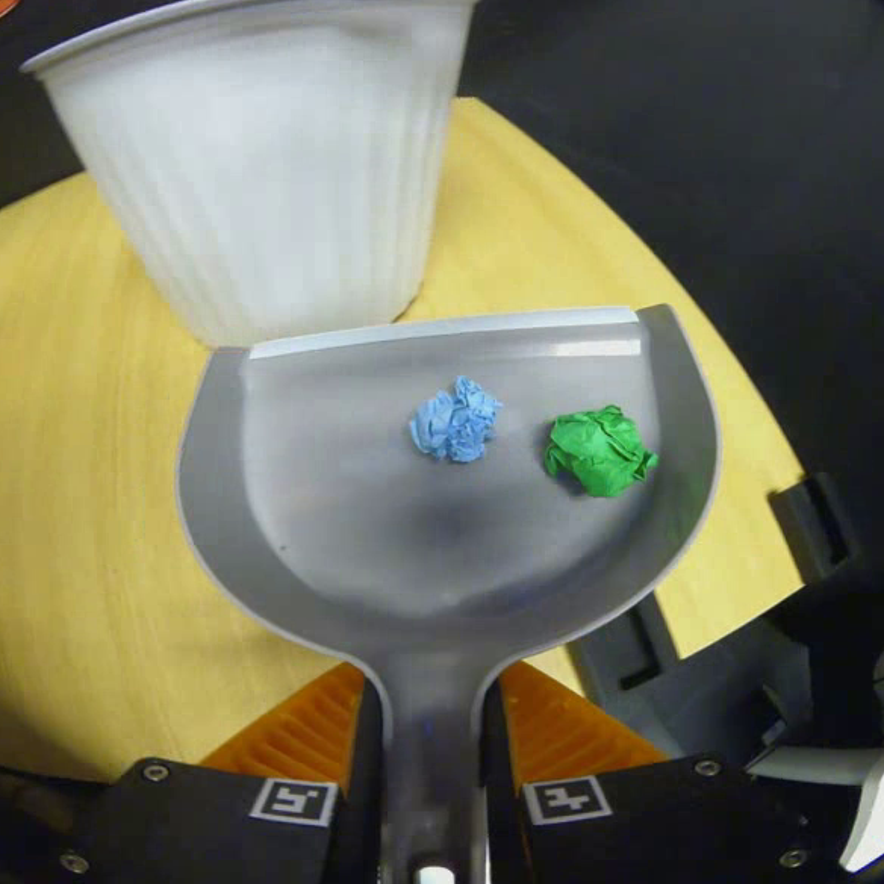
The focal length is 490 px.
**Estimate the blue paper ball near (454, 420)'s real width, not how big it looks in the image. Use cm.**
2.9

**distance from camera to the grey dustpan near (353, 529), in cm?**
17.3

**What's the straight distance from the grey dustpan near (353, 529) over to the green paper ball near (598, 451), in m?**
0.092

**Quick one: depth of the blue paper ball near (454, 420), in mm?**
176

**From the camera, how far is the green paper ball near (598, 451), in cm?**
15.4

